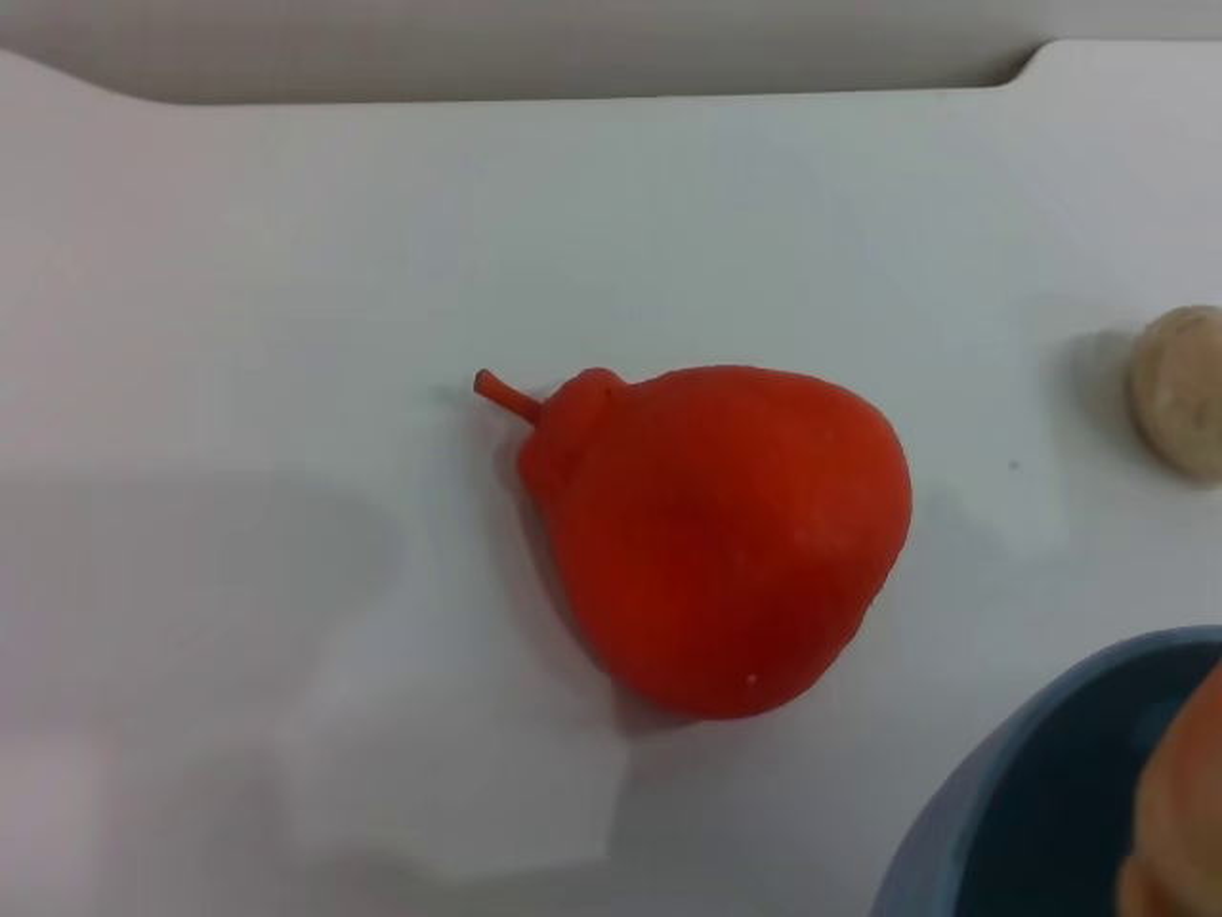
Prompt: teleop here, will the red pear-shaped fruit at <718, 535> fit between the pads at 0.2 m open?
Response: Yep.

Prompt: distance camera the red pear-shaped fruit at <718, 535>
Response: The red pear-shaped fruit at <718, 535> lies at roughly 0.235 m from the camera.

